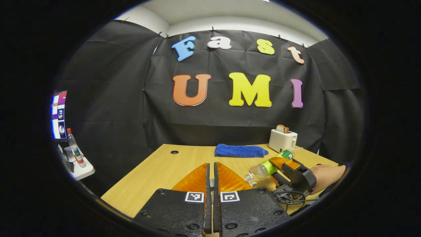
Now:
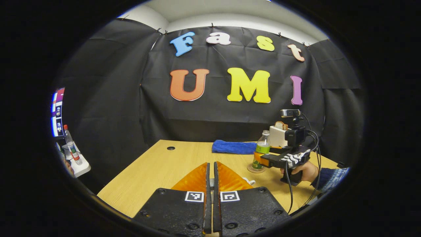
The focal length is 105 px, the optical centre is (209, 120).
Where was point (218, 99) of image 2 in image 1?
[220, 104]
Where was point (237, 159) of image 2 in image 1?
[239, 162]
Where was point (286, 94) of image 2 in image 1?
[287, 97]
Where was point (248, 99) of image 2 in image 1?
[249, 103]
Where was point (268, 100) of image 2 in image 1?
[269, 104]
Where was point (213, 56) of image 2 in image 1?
[214, 61]
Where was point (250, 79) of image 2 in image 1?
[251, 83]
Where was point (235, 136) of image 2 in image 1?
[238, 140]
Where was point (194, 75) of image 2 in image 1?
[197, 80]
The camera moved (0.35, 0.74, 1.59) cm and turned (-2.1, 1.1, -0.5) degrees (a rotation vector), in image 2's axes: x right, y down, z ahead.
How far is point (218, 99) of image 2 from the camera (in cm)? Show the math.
Match in image 1: (220, 104)
Lens distortion: small
With the camera's turn undone = (220, 104) rotated by (2.1, -1.1, 0.5) degrees = (218, 100)
Disparity in y = 100 - 99 = 1 px, too small to triangulate
Depth ≈ 70.3 cm
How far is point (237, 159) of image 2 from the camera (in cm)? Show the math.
Match in image 1: (239, 162)
Lens distortion: too large to triangulate
Depth ≈ 49.7 cm
